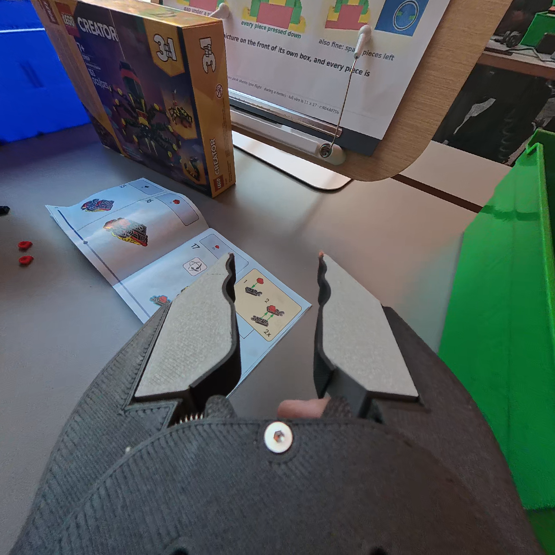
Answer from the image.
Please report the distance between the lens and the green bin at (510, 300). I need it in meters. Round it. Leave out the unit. 0.12
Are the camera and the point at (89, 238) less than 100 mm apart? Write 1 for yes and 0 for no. 0
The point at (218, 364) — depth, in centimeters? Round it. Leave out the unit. 7
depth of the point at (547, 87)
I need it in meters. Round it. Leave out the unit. 1.11
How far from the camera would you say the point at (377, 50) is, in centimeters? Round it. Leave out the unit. 19
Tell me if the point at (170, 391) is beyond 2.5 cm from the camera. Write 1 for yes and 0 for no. 1
